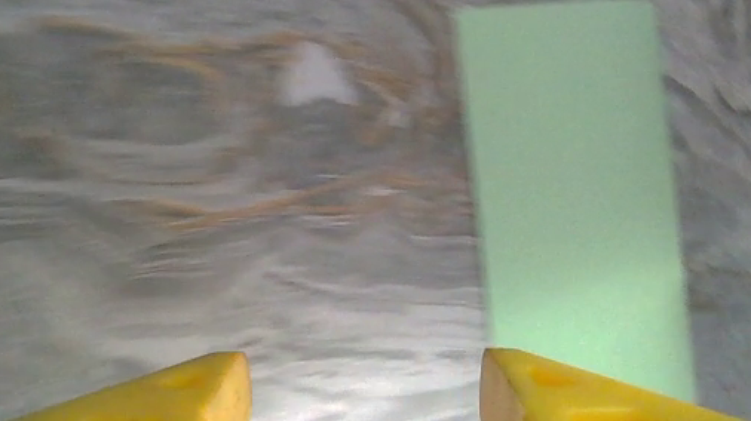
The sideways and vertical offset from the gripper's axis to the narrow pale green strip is 7.0 cm to the right and 0.8 cm up.
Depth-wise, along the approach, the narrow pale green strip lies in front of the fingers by 12.8 cm.
